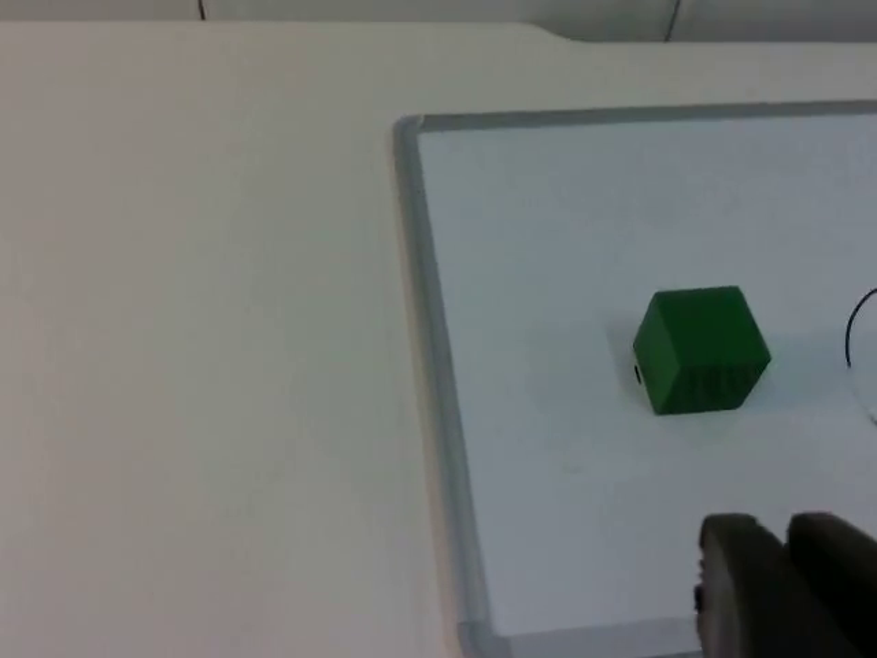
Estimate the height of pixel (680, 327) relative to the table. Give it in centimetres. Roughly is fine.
Its height is 6 centimeters.

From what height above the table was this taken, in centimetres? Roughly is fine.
It's 39 centimeters up.

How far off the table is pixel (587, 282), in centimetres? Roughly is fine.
Its height is 0 centimeters.

